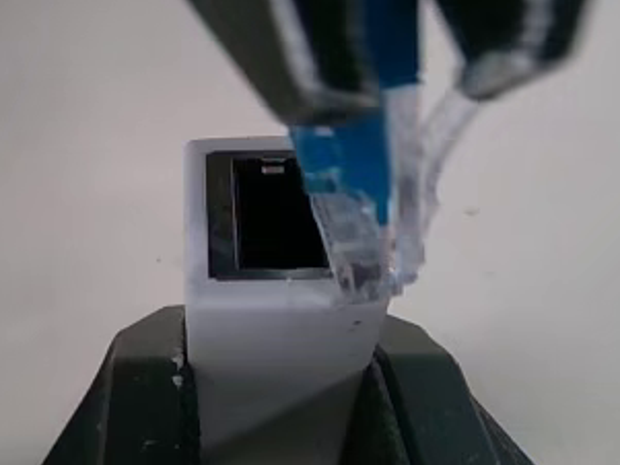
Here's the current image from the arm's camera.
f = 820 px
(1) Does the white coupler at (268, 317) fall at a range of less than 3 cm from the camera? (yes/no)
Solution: no
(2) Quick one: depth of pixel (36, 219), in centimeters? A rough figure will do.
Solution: 12 cm
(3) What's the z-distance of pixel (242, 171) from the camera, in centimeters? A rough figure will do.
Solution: 8 cm
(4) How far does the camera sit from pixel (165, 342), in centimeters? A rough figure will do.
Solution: 8 cm
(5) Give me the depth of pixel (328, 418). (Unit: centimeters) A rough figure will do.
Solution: 8 cm
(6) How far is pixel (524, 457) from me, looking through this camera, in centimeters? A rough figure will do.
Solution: 7 cm
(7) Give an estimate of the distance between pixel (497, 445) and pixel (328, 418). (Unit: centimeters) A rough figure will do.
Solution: 2 cm
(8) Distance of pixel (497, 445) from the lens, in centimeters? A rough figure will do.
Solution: 7 cm
